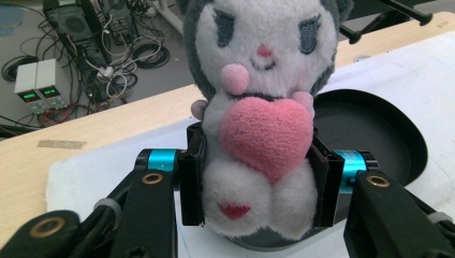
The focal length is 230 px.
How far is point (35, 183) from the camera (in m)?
0.300
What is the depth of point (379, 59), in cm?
43.0
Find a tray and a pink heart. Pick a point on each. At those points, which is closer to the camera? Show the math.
Tray: pixel (370, 133), depth ≈ 33.2 cm
Pink heart: pixel (266, 133), depth ≈ 5.7 cm
Depths: 5.7 < 33.2
Closer to the camera: pink heart
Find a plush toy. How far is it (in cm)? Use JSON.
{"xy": [258, 108], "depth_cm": 5.9}
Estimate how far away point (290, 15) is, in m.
0.061
